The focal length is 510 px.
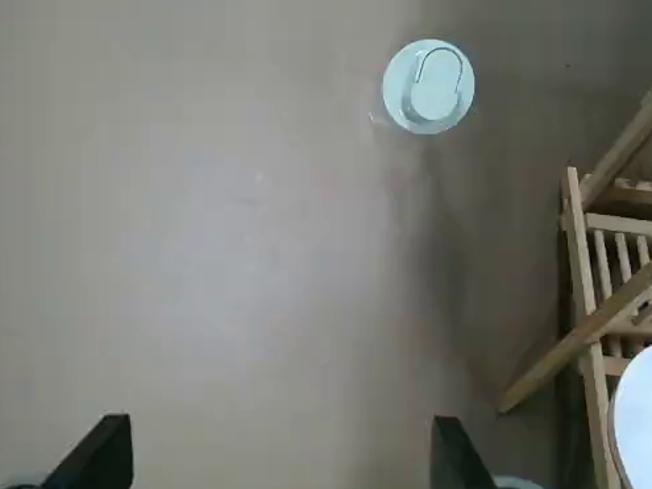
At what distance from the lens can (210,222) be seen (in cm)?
59.4

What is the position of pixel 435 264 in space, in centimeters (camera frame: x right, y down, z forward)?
(12.7, 2.3, 59.9)

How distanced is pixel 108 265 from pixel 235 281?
155 mm

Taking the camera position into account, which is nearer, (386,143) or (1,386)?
(386,143)

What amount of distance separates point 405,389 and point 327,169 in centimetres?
28.7

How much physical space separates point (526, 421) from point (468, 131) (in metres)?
0.365

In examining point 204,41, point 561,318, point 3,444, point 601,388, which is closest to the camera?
point 601,388

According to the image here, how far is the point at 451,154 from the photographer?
22.52 inches

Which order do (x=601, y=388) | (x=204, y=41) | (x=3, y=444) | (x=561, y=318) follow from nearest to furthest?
(x=601, y=388) → (x=204, y=41) → (x=561, y=318) → (x=3, y=444)

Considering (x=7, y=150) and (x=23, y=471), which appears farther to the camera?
(x=23, y=471)

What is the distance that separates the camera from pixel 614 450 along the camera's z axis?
0.421 meters

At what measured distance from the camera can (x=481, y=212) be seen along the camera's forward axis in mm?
585

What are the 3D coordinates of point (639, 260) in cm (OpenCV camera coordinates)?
(32.9, 1.7, 54.2)

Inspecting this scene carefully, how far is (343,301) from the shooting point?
0.611m

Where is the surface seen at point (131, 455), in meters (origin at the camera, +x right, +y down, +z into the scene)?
(-0.054, 0.059, 0.139)

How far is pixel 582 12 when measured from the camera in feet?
1.767

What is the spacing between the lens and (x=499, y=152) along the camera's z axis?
1.871 ft

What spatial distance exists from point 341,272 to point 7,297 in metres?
0.416

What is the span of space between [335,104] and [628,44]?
312 mm

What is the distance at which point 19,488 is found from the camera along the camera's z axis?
0.320ft

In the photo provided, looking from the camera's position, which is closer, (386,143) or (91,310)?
(386,143)

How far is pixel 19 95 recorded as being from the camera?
1.861ft

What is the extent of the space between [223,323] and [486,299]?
1.040ft
